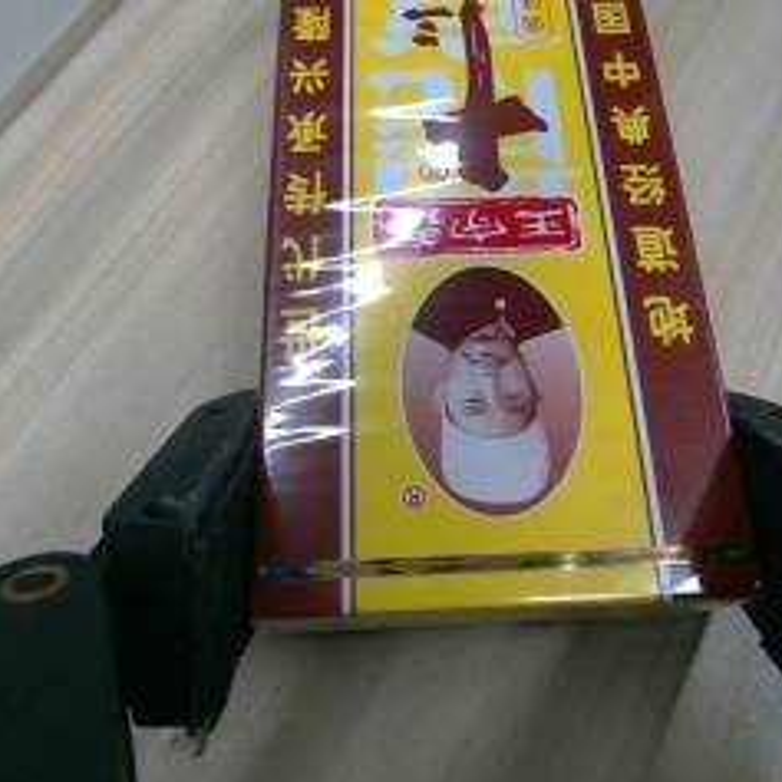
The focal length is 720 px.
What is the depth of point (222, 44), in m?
0.143
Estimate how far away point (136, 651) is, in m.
0.065
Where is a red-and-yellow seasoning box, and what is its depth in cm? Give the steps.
Pixel: (499, 480)
Edge pixels: (265, 313), (704, 313)
Apparent size = 704 - 265 = 439 px
Actual size ~ 5.1 cm
Distance = focal length * actual size / apparent size = 720 * 5.1 / 439 = 8.4 cm
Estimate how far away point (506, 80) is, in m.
0.095
